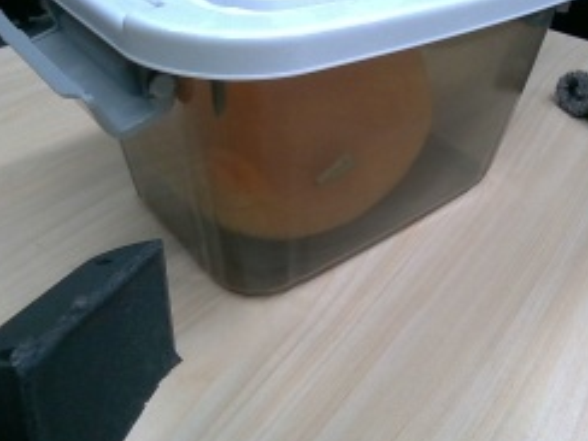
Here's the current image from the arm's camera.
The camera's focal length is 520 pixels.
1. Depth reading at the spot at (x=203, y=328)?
~24.0 cm
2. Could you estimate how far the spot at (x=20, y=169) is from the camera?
~33.3 cm
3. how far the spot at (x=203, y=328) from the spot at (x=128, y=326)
~16.6 cm
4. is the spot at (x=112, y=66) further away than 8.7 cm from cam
yes
